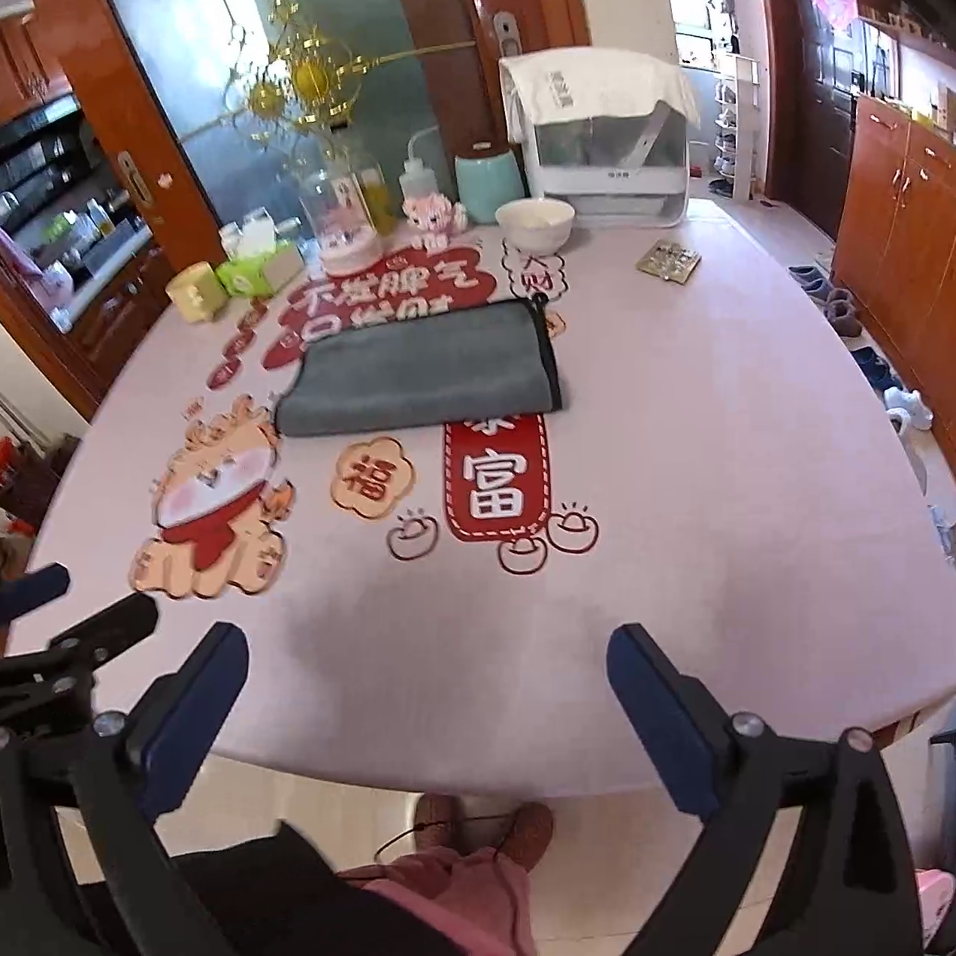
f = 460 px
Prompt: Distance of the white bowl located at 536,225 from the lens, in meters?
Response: 0.581 meters

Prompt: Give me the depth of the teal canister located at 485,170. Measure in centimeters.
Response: 59.5 centimeters

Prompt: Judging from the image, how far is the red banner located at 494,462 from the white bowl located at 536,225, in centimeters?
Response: 42.0 centimeters

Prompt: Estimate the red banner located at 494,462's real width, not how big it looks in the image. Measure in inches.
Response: 3.7 inches

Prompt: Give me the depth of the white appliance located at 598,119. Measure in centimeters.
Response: 45.2 centimeters

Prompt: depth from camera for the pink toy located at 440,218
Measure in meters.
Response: 0.633 meters

